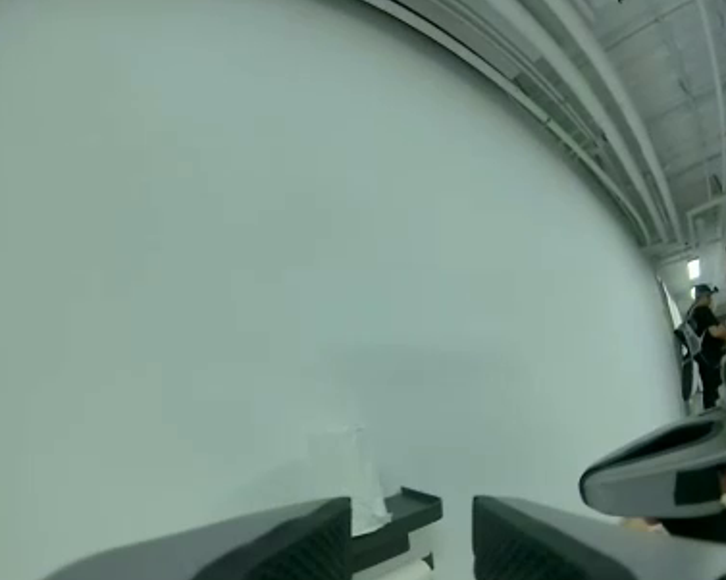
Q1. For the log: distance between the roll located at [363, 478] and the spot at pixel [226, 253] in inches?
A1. About 12.1 inches

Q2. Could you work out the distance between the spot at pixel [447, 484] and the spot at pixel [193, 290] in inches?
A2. About 17.2 inches

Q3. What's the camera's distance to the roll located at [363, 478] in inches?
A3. About 8.9 inches

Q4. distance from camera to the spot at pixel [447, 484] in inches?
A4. About 14.1 inches

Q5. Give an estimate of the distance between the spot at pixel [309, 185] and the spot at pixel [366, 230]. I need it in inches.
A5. About 4.6 inches

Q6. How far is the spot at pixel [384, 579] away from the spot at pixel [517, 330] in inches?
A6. About 22.2 inches

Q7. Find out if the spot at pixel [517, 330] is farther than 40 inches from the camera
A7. No

